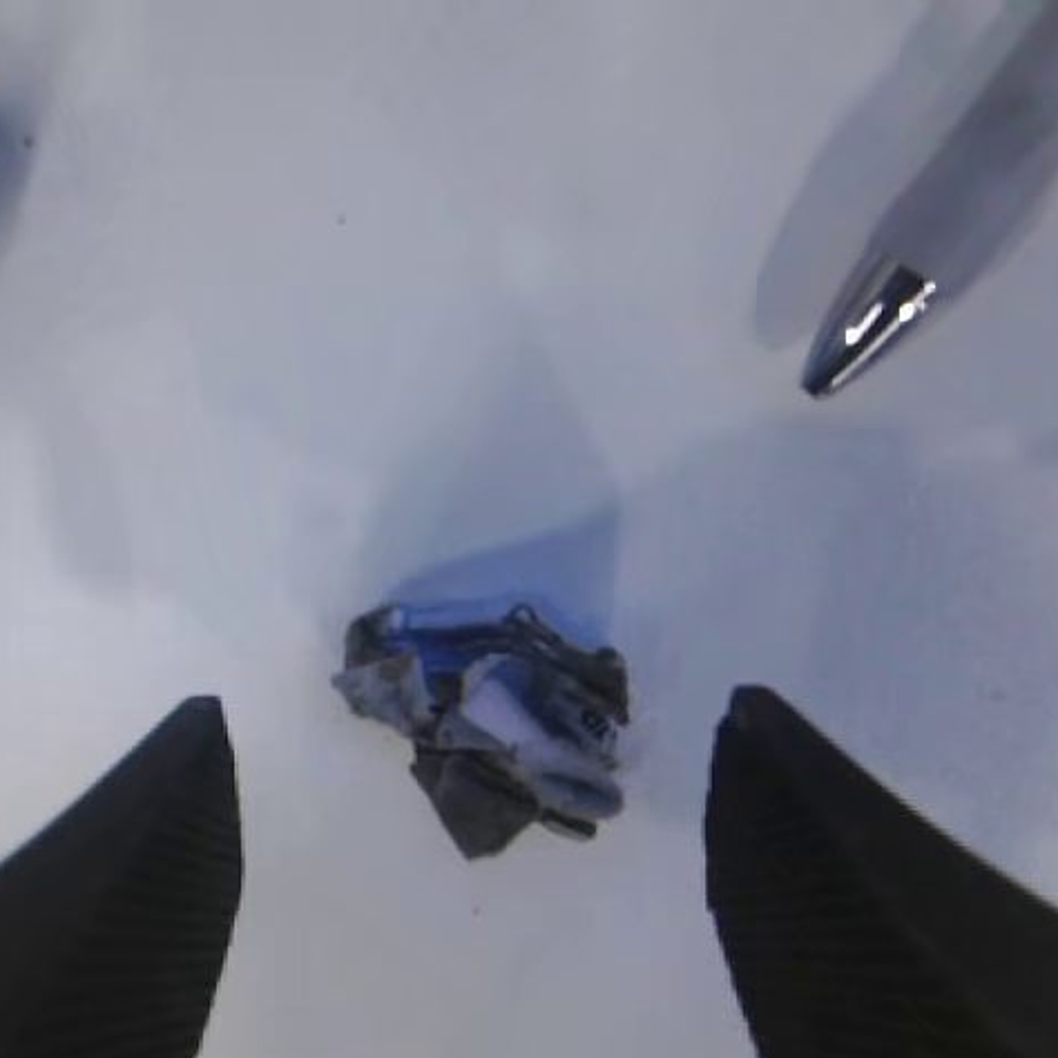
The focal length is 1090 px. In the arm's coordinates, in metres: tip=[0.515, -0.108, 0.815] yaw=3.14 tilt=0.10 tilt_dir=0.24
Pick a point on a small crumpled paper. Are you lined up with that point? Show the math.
Small crumpled paper: at (498, 724)
Where the gripper would land: (465, 710)
Gap right in the picture ~ 0.004 m
Gap up in the picture ~ 0.000 m
Picture right, in the arm's axes = (cos(yaw), sin(yaw)) = (cos(3.14), sin(3.14)) = (-1.000, 0.002)
Picture up, in the arm's axes = (-sin(yaw), cos(yaw)) = (-0.002, -1.000)
Move = gap right * picture right + gap up * picture up = 0.004 * (-1.000, 0.002) + 0.000 * (-0.002, -1.000) = (-0.004, 0.000) m
New position = tip + move = (0.515, -0.108) + (-0.004, 0.000) = (0.511, -0.108) m
Length of the move = sqrt((-0.004)**2 + 0.000**2) = 0.004 m
Lined up (within 0.02 m)? 0.004 < 0.02, so yes
